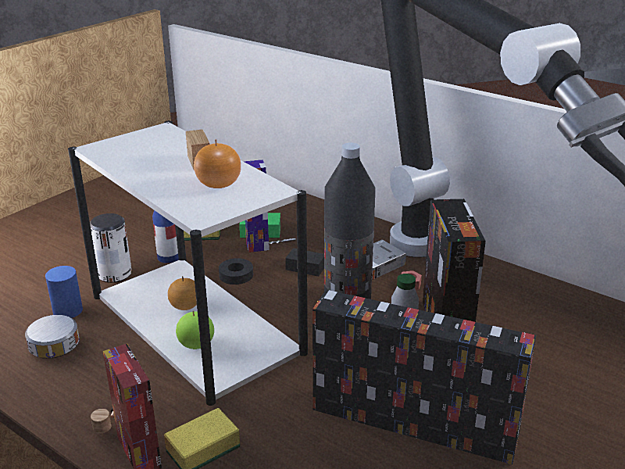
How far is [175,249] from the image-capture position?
1542mm

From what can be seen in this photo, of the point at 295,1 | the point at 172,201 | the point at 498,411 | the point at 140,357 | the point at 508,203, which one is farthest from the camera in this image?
the point at 295,1

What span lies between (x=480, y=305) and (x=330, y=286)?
28.2cm

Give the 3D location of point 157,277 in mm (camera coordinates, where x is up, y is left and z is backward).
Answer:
(-83, 301, -1483)

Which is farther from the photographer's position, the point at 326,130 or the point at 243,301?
the point at 326,130

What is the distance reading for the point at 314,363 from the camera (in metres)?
1.125

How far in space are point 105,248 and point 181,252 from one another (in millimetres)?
154

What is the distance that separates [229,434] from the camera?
108.1 centimetres

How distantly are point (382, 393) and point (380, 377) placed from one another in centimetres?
2.9

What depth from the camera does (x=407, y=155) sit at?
4.910 feet

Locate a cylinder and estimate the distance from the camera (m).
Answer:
[64,291], 1.353 m

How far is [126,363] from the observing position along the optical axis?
101.8 cm

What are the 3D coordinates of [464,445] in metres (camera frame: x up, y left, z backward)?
(-0.300, -0.217, -1.090)

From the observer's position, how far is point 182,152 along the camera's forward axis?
1.275 meters

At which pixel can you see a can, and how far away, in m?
[51, 336], 1.279 m

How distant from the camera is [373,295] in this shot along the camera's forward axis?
56.80 inches

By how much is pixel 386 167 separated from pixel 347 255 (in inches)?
17.09

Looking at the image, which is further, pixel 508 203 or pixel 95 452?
pixel 508 203

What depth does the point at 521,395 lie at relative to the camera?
1.012 meters
